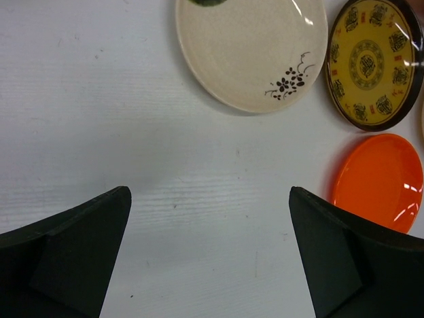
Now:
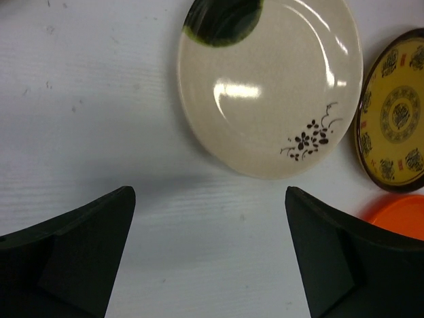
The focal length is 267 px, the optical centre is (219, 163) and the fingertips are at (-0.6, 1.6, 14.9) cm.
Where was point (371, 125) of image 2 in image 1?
[341, 73]
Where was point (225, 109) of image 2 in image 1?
[218, 58]
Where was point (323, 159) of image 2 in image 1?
[301, 97]
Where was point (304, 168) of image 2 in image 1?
[286, 104]
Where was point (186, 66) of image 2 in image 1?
[183, 19]
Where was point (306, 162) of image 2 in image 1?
[287, 100]
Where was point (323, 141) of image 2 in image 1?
[300, 84]
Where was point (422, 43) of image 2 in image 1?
[378, 1]
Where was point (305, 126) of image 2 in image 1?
[284, 73]
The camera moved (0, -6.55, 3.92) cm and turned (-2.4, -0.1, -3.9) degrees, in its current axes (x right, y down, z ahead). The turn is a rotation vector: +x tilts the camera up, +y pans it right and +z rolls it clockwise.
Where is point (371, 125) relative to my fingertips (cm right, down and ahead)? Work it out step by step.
Match in image 1: (341, 73)
Lens distortion: small
Corrected for the turn = (341, 73) rotated by (2.4, 0.1, 3.9) degrees = (350, 69)
Parallax in y = 69 - 125 = -56 px
Pixels from centre = 69 - 163 = -94 px
Depth = (focal length * move down - pixels from centre * move ahead) / parallax = (267 * (-6.55) - (-94) * 3.92) / (-56) = (-1748.85 - (-368.48)) / (-56) = -1380.37 / (-56) = 24.6 cm
Right of the camera: about 14.2 cm
Down from the camera: about -3.6 cm
Offset = (right, down, depth) - fingertips = (14.2, -3.6, 24.6) - (-0.6, 1.6, 14.9) = (14.8, -5.2, 9.7) cm
Between the fingers? no
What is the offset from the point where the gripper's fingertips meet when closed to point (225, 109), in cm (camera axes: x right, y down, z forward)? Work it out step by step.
Match in image 1: (218, 58)
Lens distortion: small
Corrected for the turn = (218, 58) rotated by (2.4, 0.1, 3.9) degrees = (226, 45)
Parallax in y = 45 - 109 = -64 px
Pixels from centre = 45 - 163 = -118 px
Depth = (focal length * move down - pixels from centre * move ahead) / parallax = (267 * (-6.55) - (-118) * 3.92) / (-64) = (-1748.85 - (-462.56)) / (-64) = -1286.29 / (-64) = 20.1 cm
Right of the camera = (x - centre x) * depth / focal length = (225 - 219) * 20.1 / 267 = 0.5 cm
Down from the camera = (y - centre y) * depth / focal length = (109 - 163) * 20.1 / 267 = -4.1 cm
Offset = (right, down, depth) - fingertips = (0.5, -4.1, 20.1) - (-0.6, 1.6, 14.9) = (1.1, -5.7, 5.2) cm
Between the fingers? no
